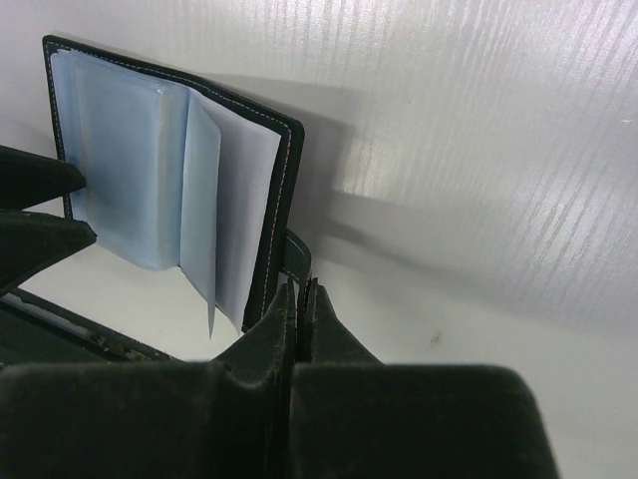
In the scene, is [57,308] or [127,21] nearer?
[127,21]

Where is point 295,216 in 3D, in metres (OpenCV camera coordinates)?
(-0.012, -0.012, 0.183)

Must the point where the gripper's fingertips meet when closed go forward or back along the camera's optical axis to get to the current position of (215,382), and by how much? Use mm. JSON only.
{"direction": "back", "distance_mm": 111}

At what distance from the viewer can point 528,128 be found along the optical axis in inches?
5.36

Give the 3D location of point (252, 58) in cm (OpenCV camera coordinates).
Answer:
(-2.9, -7.6, 16.1)

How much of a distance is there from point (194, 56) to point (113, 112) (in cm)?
4.8

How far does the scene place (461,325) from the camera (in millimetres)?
175

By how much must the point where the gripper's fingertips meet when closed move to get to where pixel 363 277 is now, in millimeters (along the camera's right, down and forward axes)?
(26, -3, 35)

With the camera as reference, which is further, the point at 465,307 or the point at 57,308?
the point at 57,308

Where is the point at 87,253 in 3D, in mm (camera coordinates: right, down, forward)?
(-151, 8, 249)

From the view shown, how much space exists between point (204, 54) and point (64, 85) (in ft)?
0.256

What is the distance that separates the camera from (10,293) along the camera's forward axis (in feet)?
1.001

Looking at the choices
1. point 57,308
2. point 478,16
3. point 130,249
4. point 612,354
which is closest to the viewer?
point 478,16

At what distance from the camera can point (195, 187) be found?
176 millimetres

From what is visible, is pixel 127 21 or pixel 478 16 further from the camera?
pixel 127 21

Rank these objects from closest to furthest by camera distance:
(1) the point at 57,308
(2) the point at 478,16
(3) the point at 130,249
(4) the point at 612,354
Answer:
(2) the point at 478,16, (4) the point at 612,354, (3) the point at 130,249, (1) the point at 57,308

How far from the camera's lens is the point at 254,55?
16.0 cm

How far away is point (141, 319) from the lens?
256 mm

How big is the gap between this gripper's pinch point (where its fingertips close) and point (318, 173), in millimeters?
54

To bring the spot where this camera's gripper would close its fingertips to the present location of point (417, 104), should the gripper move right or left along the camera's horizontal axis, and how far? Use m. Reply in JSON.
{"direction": "right", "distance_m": 0.042}

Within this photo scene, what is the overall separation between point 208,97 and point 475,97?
0.105 metres

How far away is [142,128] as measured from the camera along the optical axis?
17.6cm

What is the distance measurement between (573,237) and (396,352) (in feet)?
0.309

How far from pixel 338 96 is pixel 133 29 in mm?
102

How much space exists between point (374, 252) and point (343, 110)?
63mm

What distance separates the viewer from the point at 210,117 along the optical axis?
160mm

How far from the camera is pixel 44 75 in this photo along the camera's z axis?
204mm
